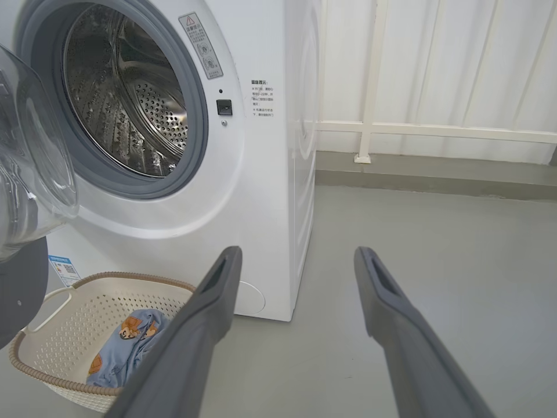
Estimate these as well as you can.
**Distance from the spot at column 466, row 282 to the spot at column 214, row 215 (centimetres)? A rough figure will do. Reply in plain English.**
The spot at column 466, row 282 lies at a distance from the spot at column 214, row 215 of about 64 cm.

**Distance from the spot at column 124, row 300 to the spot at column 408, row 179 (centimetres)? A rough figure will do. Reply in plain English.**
The spot at column 124, row 300 lies at a distance from the spot at column 408, row 179 of about 102 cm.

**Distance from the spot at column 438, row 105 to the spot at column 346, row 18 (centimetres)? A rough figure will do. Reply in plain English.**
The spot at column 438, row 105 lies at a distance from the spot at column 346, row 18 of about 47 cm.

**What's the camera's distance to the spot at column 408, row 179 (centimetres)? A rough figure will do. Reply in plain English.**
The camera sees the spot at column 408, row 179 at a depth of 110 cm.

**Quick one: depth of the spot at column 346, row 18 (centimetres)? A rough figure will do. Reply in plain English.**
The z-distance from the camera to the spot at column 346, row 18 is 100 cm.

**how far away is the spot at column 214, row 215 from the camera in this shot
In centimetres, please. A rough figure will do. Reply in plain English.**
The z-distance from the camera to the spot at column 214, row 215 is 48 cm.

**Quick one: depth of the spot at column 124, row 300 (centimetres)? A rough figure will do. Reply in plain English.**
The range from the camera to the spot at column 124, row 300 is 60 cm.

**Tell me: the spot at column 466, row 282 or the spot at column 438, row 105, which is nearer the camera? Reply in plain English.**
Comparing the spot at column 466, row 282 with the spot at column 438, row 105, the nearer to the camera is the spot at column 466, row 282.

